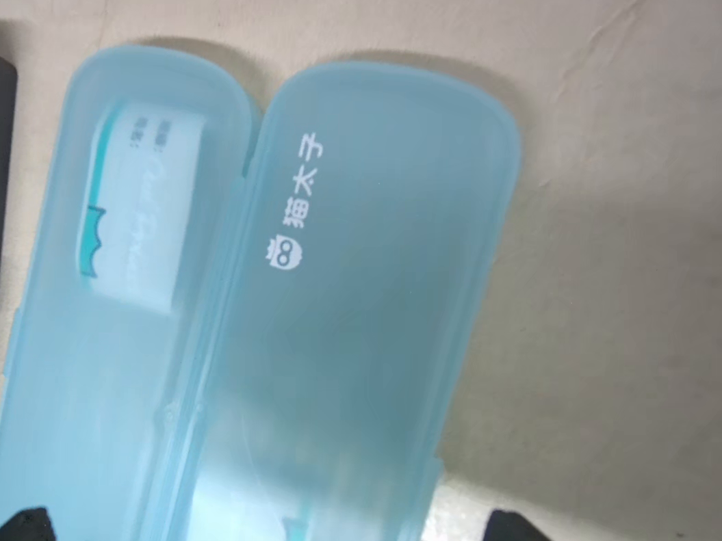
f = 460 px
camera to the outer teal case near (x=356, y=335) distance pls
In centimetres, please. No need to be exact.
14 centimetres
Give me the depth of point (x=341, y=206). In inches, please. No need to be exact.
5 inches
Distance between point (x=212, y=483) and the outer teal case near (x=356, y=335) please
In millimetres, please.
66 millimetres
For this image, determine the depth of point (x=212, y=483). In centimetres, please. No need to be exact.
14 centimetres
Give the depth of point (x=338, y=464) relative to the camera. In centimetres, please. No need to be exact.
14 centimetres
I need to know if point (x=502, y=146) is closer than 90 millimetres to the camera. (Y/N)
N
